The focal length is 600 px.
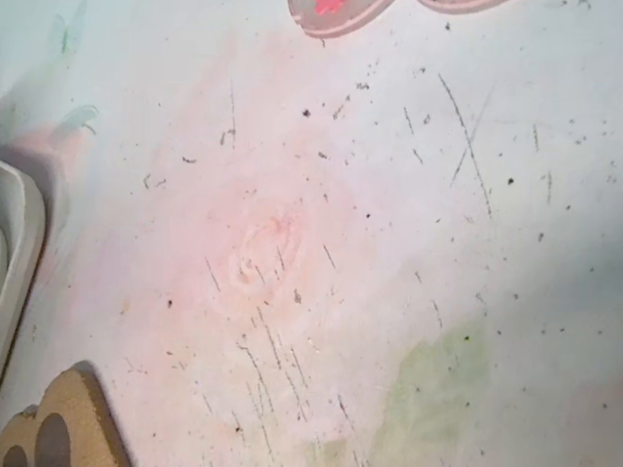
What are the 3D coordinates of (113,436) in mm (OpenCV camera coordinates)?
(-85, 85, 270)

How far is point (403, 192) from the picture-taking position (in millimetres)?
195

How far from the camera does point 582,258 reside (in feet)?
0.49

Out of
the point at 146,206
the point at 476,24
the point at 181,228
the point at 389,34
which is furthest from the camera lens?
the point at 146,206

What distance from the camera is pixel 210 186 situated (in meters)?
0.27

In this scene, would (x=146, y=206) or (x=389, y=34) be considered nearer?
(x=389, y=34)

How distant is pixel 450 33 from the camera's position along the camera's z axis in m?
0.20

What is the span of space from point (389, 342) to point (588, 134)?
80 mm

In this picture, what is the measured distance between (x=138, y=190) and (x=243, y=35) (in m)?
0.09

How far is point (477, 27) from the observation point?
19.3 cm

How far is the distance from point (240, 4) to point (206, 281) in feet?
0.38

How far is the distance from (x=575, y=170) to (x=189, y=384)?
165 mm

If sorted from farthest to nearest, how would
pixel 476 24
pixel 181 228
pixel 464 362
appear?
pixel 181 228 > pixel 476 24 > pixel 464 362

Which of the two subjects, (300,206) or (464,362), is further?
(300,206)

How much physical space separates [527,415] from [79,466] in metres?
0.21

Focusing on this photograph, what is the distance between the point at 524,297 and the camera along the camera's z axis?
6.16 inches

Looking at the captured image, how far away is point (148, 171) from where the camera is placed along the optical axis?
0.31 m

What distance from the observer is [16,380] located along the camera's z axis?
350mm

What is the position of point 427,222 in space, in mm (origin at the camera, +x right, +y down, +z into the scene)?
(37, -2, 186)

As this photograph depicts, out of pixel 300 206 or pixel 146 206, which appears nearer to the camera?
pixel 300 206

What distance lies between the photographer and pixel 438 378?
16.8cm

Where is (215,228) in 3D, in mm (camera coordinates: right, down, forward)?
(-37, 0, 260)

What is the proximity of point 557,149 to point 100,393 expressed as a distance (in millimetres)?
227
